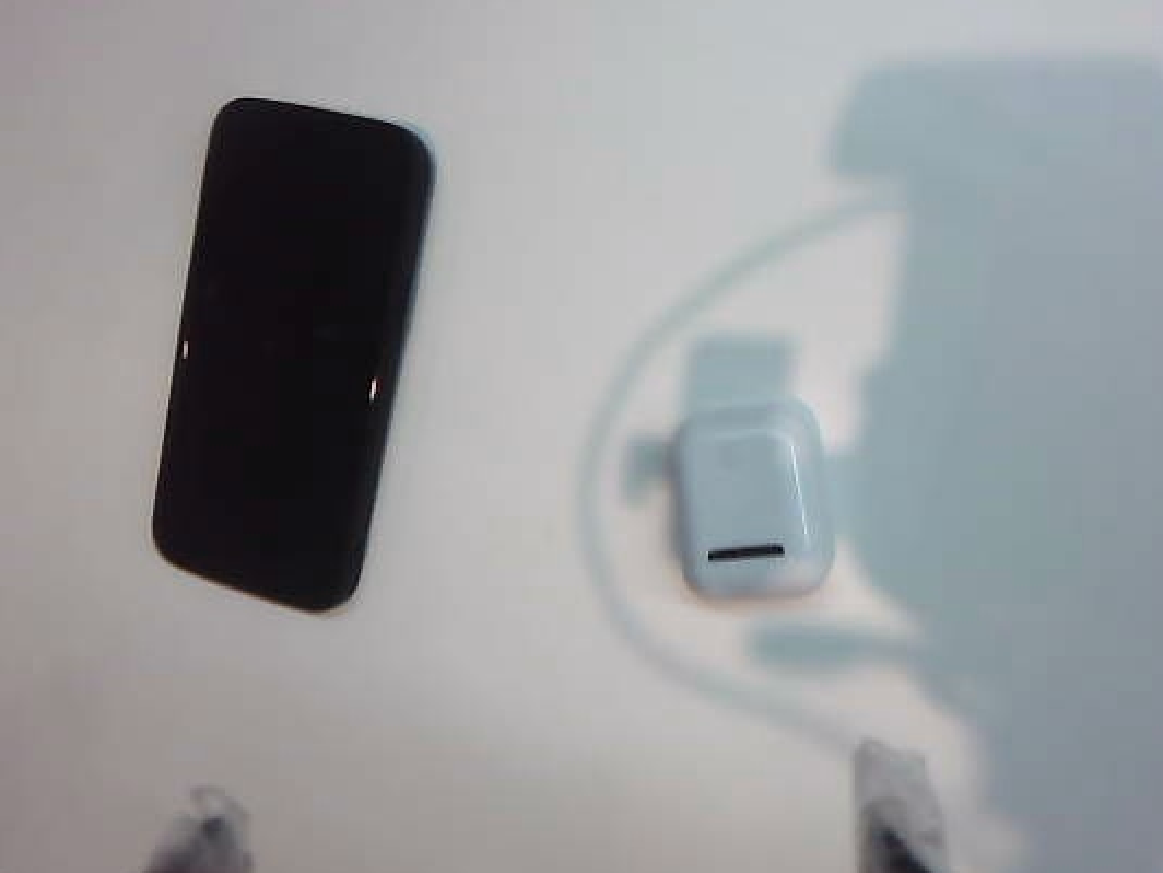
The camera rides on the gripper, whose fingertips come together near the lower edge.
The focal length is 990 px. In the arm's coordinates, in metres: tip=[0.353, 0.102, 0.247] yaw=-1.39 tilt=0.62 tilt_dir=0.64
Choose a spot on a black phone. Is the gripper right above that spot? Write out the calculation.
Black phone: pixel (313, 195)
Spot straight below the gripper: (826, 578)
Offset right in the image ~ -0.172 m
Offset up in the image ~ 0.118 m
Image right, in the arm's axes = (cos(yaw), sin(yaw)) = (cos(-1.39), sin(-1.39)) = (0.180, -0.984)
Image up, in the arm's axes = (-sin(yaw), cos(yaw)) = (0.984, 0.180)
Move = offset right * image right + offset up * image up = -0.172 * (0.180, -0.984) + 0.118 * (0.984, 0.180) = (0.085, 0.190) m
Goal = tip + move = (0.353, 0.102) + (0.085, 0.190) = (0.438, 0.292) m
Distance to move = sqrt(0.085**2 + 0.190**2) = 0.208 m
Lined up (within 0.02 m)? 0.208 >= 0.02, so no
